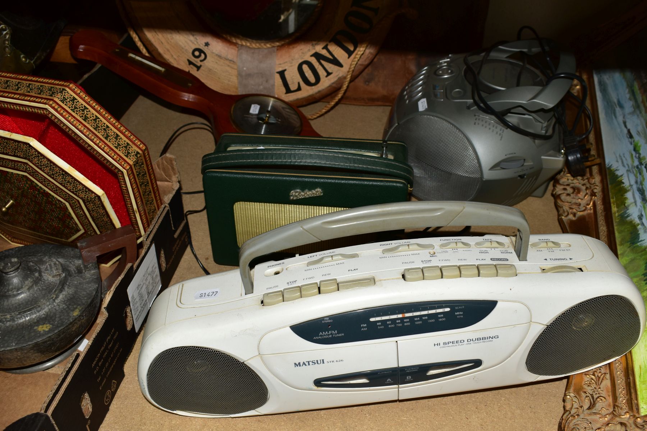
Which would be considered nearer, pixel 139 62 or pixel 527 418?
pixel 527 418

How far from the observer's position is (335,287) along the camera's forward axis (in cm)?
58

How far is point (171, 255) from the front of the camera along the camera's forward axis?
2.79 ft

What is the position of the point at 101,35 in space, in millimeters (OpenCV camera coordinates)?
(-439, -357, 1081)

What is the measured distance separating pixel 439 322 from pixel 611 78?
2.06 ft

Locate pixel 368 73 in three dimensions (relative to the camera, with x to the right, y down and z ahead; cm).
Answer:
(9, -30, 114)

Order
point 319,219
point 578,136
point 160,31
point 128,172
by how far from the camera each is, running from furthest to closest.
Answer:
point 160,31 > point 578,136 > point 128,172 > point 319,219

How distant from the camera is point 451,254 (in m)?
0.61

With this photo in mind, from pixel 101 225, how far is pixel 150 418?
27 cm

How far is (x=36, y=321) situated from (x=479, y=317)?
0.50 meters

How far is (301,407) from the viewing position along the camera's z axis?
669 mm

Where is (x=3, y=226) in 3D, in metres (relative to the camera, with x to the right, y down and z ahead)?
(-0.50, 0.02, 0.85)

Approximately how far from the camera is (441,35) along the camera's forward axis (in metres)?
1.10

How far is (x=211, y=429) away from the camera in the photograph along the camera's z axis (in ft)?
2.31

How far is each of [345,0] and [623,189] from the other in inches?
23.4

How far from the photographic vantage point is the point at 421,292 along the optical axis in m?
0.58

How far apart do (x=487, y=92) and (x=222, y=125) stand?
1.56ft

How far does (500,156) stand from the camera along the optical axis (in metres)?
0.84

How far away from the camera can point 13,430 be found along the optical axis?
54 centimetres

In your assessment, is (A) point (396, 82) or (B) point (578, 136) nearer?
(B) point (578, 136)

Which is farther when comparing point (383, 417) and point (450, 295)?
point (383, 417)

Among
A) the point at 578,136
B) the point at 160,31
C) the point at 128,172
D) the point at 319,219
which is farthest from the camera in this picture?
the point at 160,31

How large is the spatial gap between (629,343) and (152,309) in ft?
1.87
